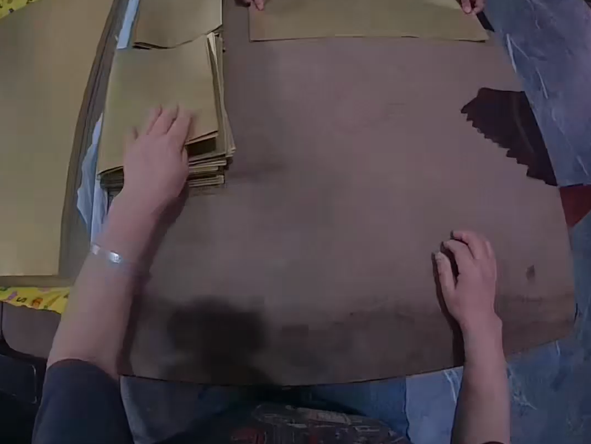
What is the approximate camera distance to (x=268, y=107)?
0.51 m

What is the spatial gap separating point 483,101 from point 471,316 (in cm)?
38.3

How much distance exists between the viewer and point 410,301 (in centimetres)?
42.8

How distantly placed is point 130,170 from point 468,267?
0.44 meters

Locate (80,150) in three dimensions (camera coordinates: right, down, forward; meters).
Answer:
(-0.304, -0.100, 0.406)

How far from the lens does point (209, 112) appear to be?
0.41 m

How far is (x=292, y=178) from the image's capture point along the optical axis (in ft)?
1.55

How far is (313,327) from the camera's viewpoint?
415 millimetres

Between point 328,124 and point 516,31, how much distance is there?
5.126 feet

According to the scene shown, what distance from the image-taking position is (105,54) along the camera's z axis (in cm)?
48.4

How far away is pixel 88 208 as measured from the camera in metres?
0.41

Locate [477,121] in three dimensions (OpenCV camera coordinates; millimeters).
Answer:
(322, -168, 516)

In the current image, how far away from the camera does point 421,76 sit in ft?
1.71

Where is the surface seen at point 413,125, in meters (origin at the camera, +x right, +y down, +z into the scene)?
(0.187, -0.147, 0.495)

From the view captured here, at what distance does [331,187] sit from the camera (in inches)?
18.30
